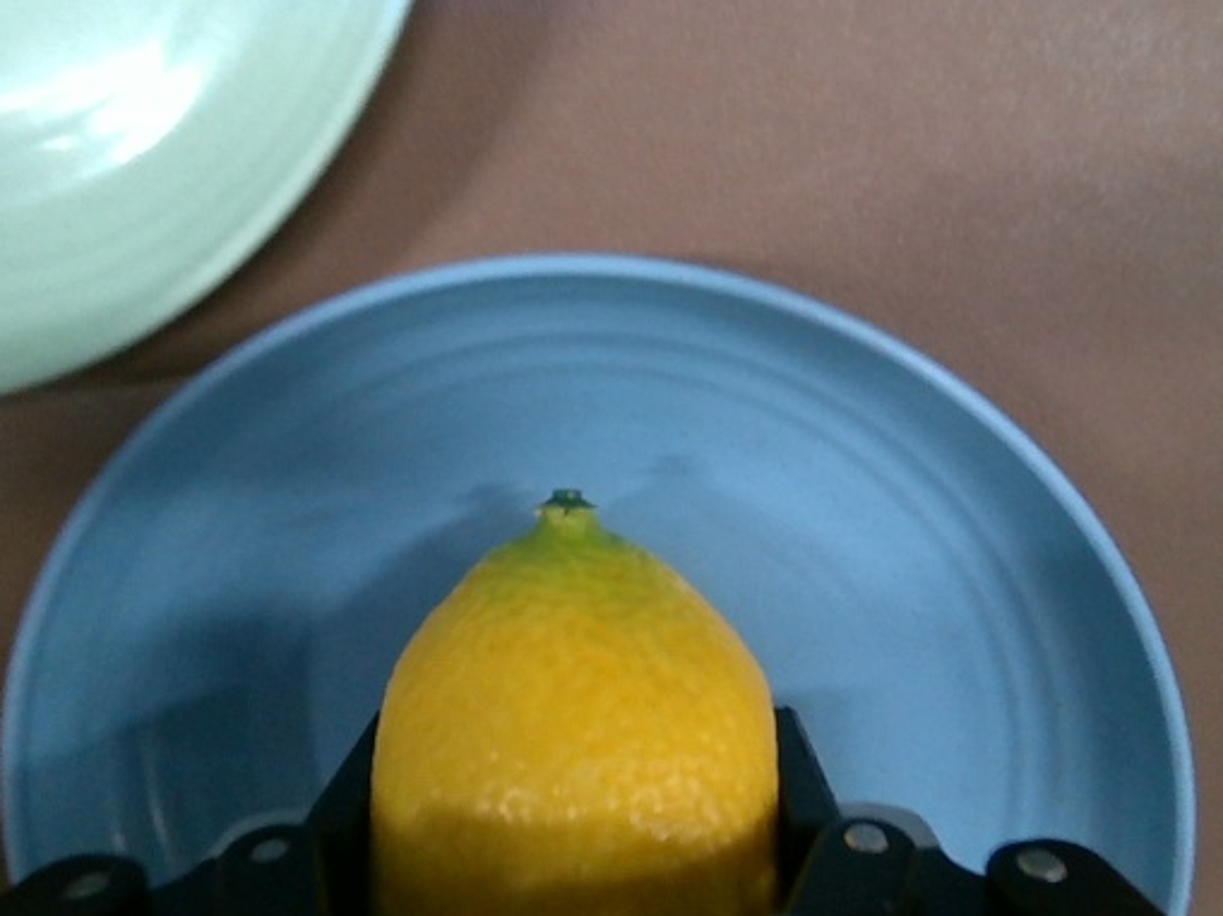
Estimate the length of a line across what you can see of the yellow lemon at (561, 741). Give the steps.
Actual size: about 5.2 cm
Endpoints: (376, 741), (777, 741)
Size in the image = 777 - 376 = 401 px
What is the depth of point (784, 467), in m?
0.16
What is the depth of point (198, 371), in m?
0.17
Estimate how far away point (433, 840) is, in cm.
10.6
